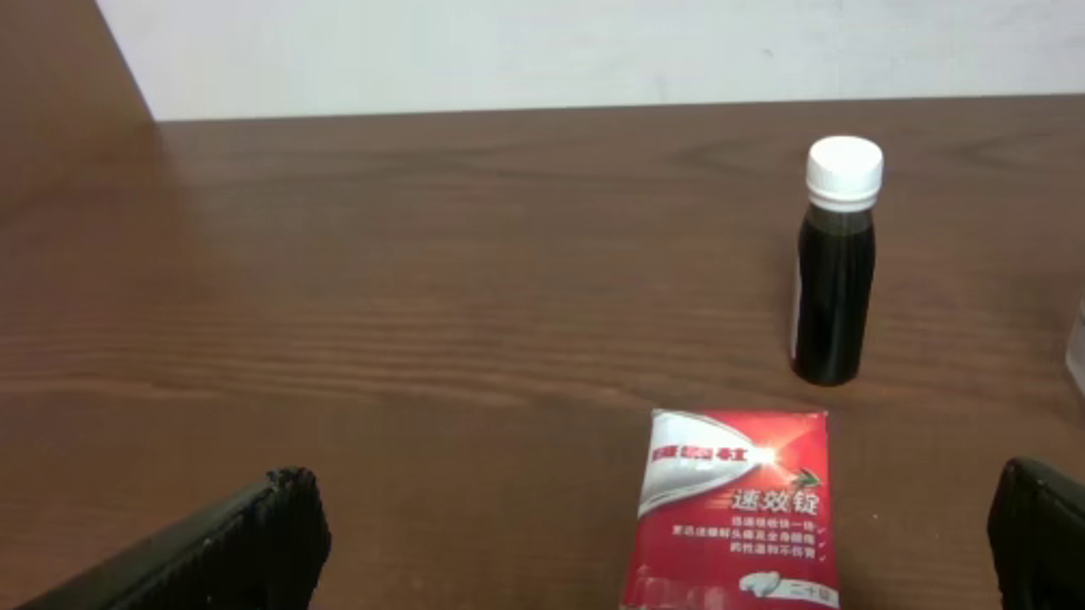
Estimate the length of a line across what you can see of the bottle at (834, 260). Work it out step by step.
True span ≈ 3.1 cm
Endpoints: (798, 257), (874, 264)
Apparent span = √((874 − 798)² + (264 − 257)²) = 76 px
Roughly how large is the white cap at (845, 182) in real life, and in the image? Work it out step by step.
True span ≈ 2.9 cm
Endpoints: (845, 137), (845, 210)
Apparent span = 210 − 137 = 73 px
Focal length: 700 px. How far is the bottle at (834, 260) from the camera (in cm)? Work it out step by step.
Distance from the camera = focal length × true span ÷ apparent span = 700 × 3.1 ÷ 76 = 28.6 cm
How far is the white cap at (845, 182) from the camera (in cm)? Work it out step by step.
Distance from the camera = focal length × true span ÷ apparent span = 700 × 2.9 ÷ 73 = 27.8 cm
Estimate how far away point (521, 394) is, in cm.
33.8
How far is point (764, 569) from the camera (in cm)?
19.5
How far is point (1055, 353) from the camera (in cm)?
33.7
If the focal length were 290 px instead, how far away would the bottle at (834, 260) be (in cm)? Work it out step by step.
Distance from the camera = focal length × true span ÷ apparent span = 290 × 3.1 ÷ 76 = 11.8 cm
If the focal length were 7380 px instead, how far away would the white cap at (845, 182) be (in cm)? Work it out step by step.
Distance from the camera = focal length × true span ÷ apparent span = 7380 × 2.9 ÷ 73 = 293.2 cm
